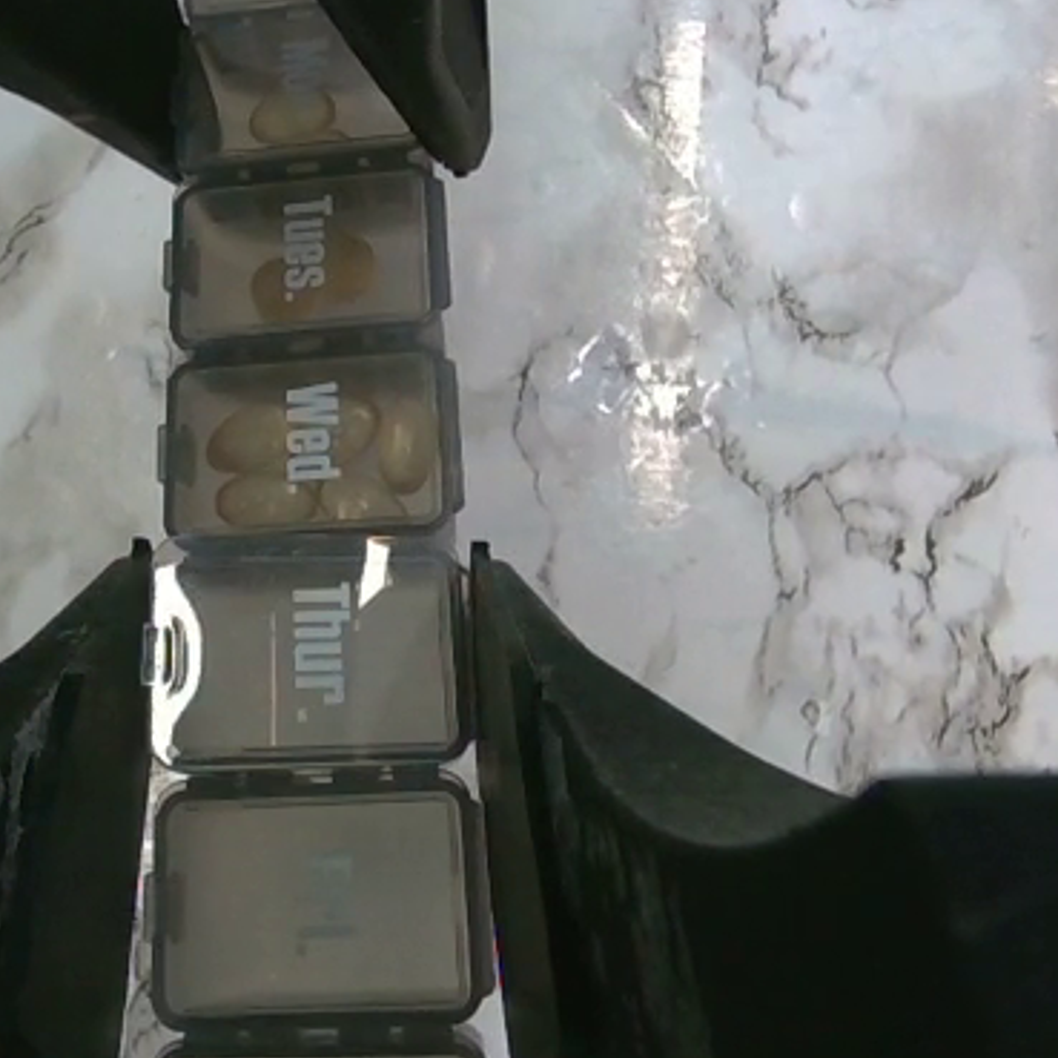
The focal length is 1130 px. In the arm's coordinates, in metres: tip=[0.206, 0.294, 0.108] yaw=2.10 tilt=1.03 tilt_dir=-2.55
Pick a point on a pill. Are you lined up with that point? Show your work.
Pill: at (256, 500)
Where the gripper would land if it went straight down: (317, 590)
Error right in the image ≈ -0.008 m
Error up in the image ≈ 0.012 m
Image right, in the arm's axes = (cos(yaw), sin(yaw)) = (cos(2.10), sin(2.10)) = (-0.505, 0.863)
Image up, in the arm's axes = (-sin(yaw), cos(yaw)) = (-0.863, -0.505)
Move = error right × image right + error up × image up = -0.008 × (-0.505, 0.863) + 0.012 × (-0.863, -0.505) = (-0.006, -0.013) m
Target = tip + move = (0.206, 0.294) + (-0.006, -0.013) = (0.200, 0.281) m
Distance to move = √((-0.006)² + (-0.013)²) = 0.014 m
Lined up (within 0.02 m)? 0.014 < 0.02, so yes
